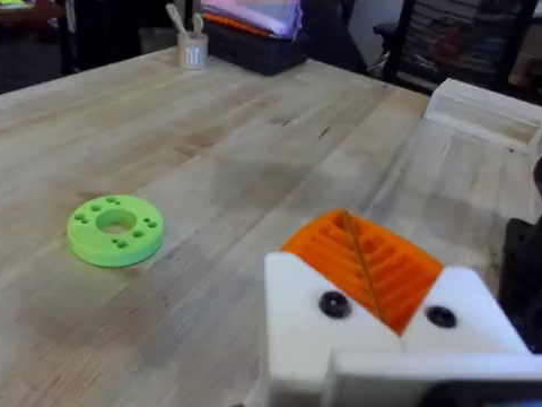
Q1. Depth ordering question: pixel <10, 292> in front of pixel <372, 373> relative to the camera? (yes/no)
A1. no

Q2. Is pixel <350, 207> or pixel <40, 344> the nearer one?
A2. pixel <40, 344>

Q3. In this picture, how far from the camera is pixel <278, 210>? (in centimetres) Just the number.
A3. 47.0

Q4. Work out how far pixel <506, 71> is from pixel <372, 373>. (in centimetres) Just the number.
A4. 171.5

